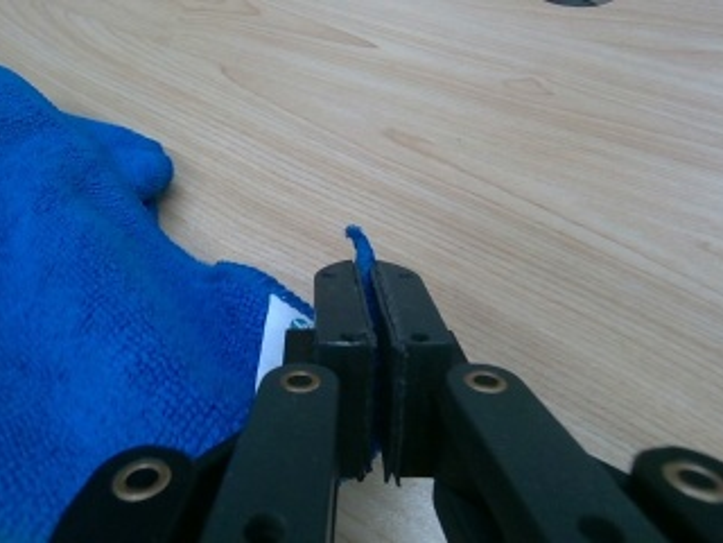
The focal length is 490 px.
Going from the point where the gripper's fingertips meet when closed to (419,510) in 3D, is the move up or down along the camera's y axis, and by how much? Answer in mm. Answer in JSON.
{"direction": "down", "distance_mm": 53}

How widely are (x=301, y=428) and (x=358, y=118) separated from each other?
0.561 ft

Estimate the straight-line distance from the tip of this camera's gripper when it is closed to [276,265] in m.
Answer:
0.059

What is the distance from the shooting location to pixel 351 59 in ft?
0.765

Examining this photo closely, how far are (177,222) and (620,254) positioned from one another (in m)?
0.153

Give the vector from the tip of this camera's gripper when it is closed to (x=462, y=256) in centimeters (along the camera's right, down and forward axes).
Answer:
(3.4, -1.1, 5.5)

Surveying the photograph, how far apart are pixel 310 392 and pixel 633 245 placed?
0.144 meters

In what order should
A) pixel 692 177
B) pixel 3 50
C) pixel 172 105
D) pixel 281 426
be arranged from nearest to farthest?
pixel 281 426 < pixel 692 177 < pixel 172 105 < pixel 3 50

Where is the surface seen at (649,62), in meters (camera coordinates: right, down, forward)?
(0.128, -0.094, 0.230)

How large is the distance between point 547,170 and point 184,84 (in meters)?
0.164

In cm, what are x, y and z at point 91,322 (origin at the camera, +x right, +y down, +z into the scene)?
(-6.4, 1.2, 11.2)

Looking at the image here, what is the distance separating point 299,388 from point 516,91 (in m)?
0.192

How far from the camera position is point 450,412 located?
2.68 inches

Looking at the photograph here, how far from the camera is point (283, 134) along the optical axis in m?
0.203

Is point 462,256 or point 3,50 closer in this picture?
point 462,256

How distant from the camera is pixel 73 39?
248 millimetres

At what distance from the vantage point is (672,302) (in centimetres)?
15.8

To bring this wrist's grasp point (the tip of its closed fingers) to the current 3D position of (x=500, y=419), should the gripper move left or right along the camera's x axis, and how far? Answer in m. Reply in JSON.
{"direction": "right", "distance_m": 0.018}

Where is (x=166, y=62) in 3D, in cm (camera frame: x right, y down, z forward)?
(-9.7, -10.3, 23.4)

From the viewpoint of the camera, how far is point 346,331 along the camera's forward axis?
0.080 m

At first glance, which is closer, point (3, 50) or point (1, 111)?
point (1, 111)

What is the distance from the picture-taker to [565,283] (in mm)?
162

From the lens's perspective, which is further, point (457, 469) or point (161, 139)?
point (161, 139)

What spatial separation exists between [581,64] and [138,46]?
21.5cm

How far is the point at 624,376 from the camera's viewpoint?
14.4 centimetres

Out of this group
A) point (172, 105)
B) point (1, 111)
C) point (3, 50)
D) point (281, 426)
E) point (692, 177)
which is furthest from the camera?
point (3, 50)

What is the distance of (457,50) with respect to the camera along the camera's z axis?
237 millimetres
